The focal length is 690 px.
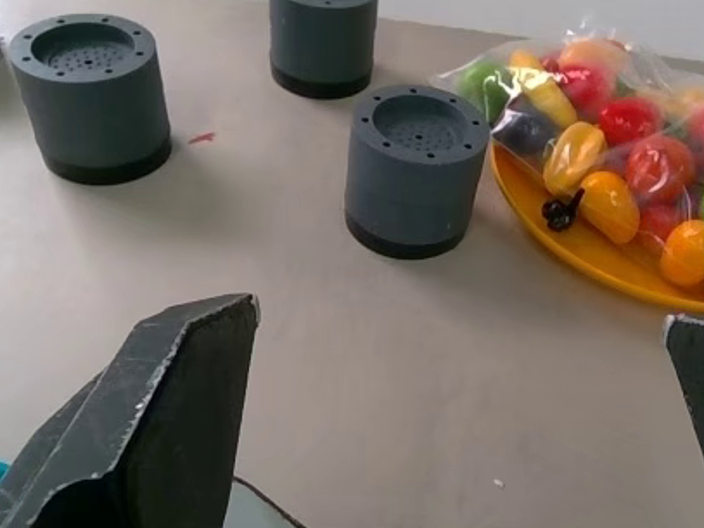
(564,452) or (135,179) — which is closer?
(564,452)

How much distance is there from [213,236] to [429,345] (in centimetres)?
13.0

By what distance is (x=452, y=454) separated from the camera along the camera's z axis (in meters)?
0.28

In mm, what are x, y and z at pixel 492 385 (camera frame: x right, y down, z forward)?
(65, 56, 309)

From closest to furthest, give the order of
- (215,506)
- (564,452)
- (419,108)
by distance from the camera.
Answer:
(215,506), (564,452), (419,108)

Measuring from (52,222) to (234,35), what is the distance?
0.23 meters

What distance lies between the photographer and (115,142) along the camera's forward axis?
1.247 feet

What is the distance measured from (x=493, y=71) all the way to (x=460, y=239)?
0.402 ft

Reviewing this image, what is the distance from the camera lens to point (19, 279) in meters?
0.34

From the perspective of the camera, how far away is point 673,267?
0.35 m

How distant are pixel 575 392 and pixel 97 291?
22.9 centimetres

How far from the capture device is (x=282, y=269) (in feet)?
1.17

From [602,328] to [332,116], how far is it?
22.6 centimetres

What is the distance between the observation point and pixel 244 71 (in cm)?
49.5

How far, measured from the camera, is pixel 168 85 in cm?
47.4

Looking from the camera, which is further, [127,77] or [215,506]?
[127,77]

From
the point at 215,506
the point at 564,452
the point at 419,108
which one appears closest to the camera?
the point at 215,506

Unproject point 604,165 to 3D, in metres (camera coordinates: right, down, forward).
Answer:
(0.140, -0.055, 0.372)

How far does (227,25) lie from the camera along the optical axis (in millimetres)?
544

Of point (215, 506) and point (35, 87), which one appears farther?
point (35, 87)

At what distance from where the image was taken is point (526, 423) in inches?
11.57

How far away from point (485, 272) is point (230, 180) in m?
0.16

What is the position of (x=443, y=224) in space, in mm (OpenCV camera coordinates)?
(48, -21, 358)
